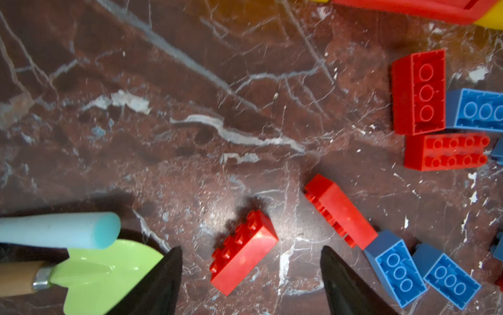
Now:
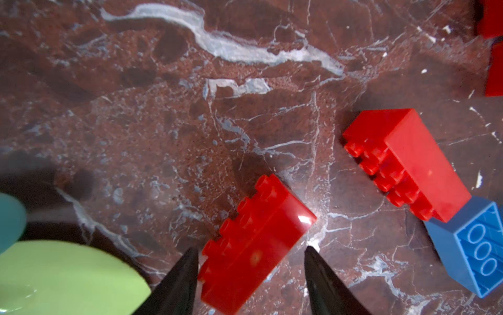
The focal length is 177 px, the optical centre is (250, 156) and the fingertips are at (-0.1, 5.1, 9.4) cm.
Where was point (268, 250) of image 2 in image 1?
[249, 258]
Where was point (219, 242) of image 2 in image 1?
[222, 250]
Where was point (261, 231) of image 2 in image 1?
[246, 246]
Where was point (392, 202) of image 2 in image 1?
[338, 233]
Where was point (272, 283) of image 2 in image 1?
[256, 283]
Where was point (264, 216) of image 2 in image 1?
[248, 238]
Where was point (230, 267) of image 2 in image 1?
[227, 266]
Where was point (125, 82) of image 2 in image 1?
[178, 153]
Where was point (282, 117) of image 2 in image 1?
[266, 175]
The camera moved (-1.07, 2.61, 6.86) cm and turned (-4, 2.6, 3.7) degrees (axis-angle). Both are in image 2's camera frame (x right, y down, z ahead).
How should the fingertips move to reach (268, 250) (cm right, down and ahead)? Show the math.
Same point in image 1: (249, 258)
Lens distortion: small
Without the rotation = (249, 258) rotated by (4, -2.6, -3.7) degrees = (247, 242)
Disparity in x = 247 - 268 = -21 px
Pixels from centre = 247 - 250 = -3 px
Depth = (focal length * move right - pixels from centre * move ahead) / disparity = (177 * (-1.07) - (-3) * 6.86) / (-21) = (-189.39 - (-20.58)) / (-21) = -168.81 / (-21) = 8.0 cm
Right of the camera: about 0.8 cm
Down from the camera: about 4.0 cm
Offset = (right, down, depth) - fingertips = (0.8, 4.0, 8.0) - (-0.1, 5.1, 9.4) = (0.9, -1.1, -1.4) cm
Would the fingertips close on that exact spot? maybe
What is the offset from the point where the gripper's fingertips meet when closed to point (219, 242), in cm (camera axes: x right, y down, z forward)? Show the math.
Same point in image 1: (222, 250)
Lens distortion: small
Without the rotation = (222, 250) rotated by (4, -2.6, -3.7) degrees = (220, 237)
Disparity in y = 237 - 242 = -5 px, too small to triangulate
Estimated depth: about 9.7 cm
Right of the camera: about -1.7 cm
Down from the camera: about 4.4 cm
Offset = (right, down, depth) - fingertips = (-1.7, 4.4, 9.7) - (-0.1, 5.1, 9.4) = (-1.6, -0.7, 0.3) cm
Would the fingertips close on that exact spot? maybe
